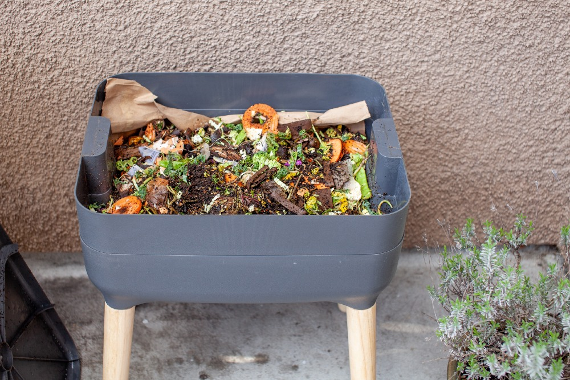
direct distance the wood chip at [288, 204]–the brown paper bag at [145, 110]:
0.4 m
lens-to-gray compost bin at [246, 238] distance:
1.4 m
camera depth of the orange peel at [259, 126]:
1.6 m
object length the gray compost bin at [246, 238]:
0.6 m
est. distance the gray compost bin at [246, 238] to the green vegetable scrap at [361, 175]:
0.3 m
